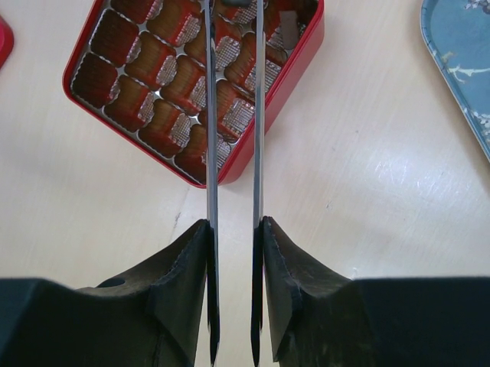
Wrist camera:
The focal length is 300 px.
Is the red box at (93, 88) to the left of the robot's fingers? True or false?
True.
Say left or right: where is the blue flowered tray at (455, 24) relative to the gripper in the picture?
Right.
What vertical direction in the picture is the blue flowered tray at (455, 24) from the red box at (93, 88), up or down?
Up.
